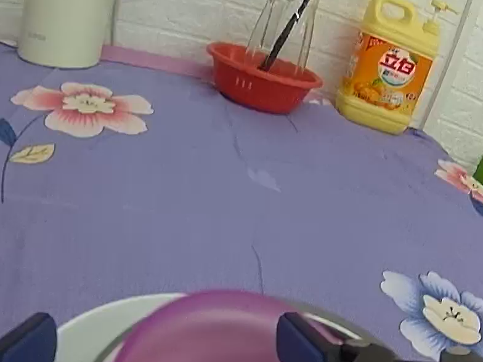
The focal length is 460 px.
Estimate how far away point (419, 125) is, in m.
0.89
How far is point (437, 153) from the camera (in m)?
0.74
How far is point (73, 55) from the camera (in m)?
0.62
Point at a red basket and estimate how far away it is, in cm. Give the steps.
Location: (275, 93)
Edges: (213, 65), (304, 96)
Size in the image = √((304 - 213)² + (96 - 65)²) = 96 px
Physical size ≈ 14.0 cm
Depth = focal length · physical size / size in the image = 460 · 14.0 / 96 = 67.1 cm
